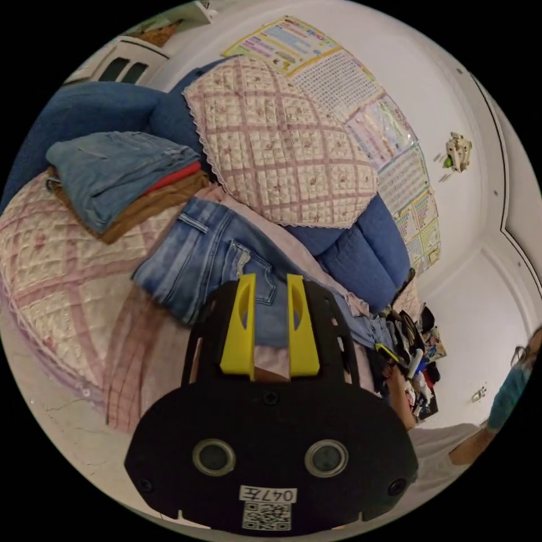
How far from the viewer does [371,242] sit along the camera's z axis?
1.04 m

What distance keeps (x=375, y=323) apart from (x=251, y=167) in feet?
3.99

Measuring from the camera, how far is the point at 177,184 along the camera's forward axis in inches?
16.57

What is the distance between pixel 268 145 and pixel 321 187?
327 millimetres

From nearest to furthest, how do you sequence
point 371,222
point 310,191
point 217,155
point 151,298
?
point 151,298 → point 217,155 → point 310,191 → point 371,222

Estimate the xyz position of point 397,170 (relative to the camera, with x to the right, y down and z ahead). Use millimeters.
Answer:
(1193, -1021, 1059)

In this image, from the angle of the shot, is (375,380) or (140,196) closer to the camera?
(140,196)

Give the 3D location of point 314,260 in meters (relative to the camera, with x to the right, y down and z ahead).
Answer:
(0.247, -0.099, 0.974)

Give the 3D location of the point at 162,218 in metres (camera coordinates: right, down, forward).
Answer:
(-0.301, -0.156, 0.351)

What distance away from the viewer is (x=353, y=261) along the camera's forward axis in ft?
3.41

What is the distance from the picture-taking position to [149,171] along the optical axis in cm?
28.4

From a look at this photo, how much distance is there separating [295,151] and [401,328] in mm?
1448

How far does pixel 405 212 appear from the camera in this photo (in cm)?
136.8

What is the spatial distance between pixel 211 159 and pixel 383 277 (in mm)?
1529

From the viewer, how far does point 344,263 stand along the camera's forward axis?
103.8cm

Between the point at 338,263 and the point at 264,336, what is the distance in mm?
847

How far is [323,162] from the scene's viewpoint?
2.120 ft

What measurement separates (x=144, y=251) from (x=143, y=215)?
0.383ft

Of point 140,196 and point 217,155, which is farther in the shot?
point 217,155

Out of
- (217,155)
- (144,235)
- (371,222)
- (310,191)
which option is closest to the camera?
(144,235)

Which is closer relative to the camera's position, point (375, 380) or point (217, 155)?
point (217, 155)

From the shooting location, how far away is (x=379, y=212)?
958 millimetres

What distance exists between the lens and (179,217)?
1.207 feet
